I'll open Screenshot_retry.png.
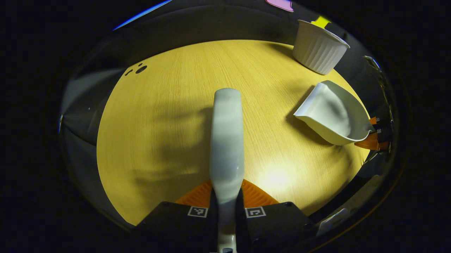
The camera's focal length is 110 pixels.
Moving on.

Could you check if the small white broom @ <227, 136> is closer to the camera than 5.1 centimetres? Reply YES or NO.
NO
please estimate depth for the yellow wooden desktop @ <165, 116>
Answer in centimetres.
20.6
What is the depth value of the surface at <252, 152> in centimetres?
17.4
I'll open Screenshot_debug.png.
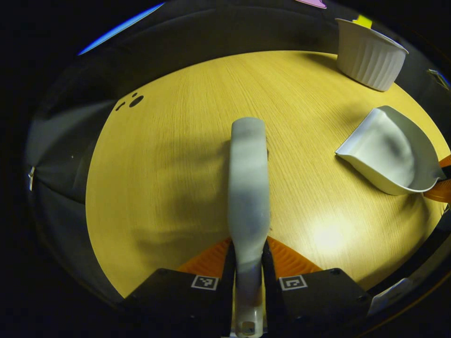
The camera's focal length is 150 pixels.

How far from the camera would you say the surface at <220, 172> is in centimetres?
20.4
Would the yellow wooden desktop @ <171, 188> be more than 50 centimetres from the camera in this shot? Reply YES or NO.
NO
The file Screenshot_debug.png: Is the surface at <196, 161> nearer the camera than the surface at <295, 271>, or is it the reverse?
surface at <295, 271>
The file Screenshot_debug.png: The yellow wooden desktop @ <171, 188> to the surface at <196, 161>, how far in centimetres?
6.0
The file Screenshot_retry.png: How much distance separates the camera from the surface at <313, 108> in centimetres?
20.2
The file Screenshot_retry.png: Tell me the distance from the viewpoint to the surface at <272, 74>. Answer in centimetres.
25.4
